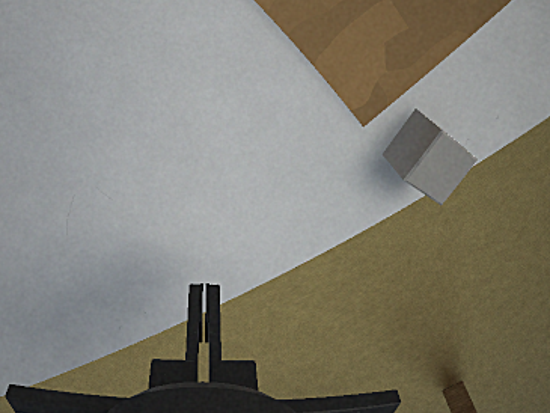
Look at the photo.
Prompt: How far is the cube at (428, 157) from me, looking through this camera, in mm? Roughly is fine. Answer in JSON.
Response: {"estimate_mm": 172}

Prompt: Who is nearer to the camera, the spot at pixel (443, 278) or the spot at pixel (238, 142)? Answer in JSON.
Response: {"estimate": "spot at pixel (238, 142)"}

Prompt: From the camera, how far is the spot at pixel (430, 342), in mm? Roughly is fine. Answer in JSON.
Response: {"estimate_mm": 1757}

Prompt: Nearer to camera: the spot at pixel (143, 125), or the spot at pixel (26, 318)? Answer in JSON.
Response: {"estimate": "spot at pixel (143, 125)"}

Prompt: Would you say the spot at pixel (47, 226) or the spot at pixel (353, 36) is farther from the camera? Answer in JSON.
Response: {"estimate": "spot at pixel (47, 226)"}

